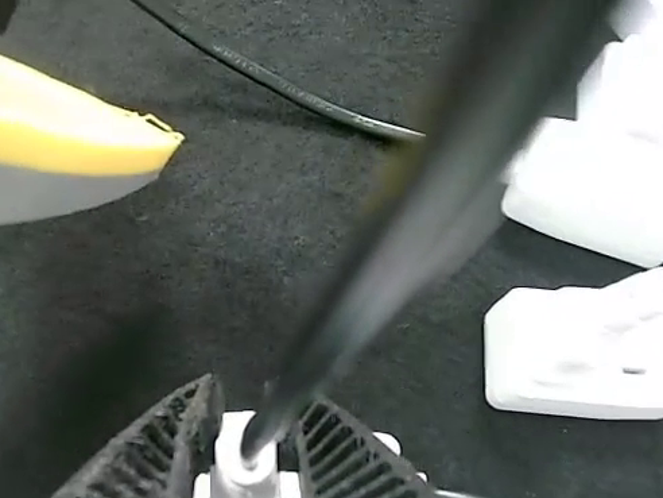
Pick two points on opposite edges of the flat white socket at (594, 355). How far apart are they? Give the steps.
Real size ~ 3.5 cm
Edge pixels: (585, 287), (604, 418)
Apparent size = sqrt((604 - 585)**2 + (418 - 287)**2) = 132 px
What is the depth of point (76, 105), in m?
0.11
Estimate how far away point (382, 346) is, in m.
0.17
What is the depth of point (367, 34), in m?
0.20
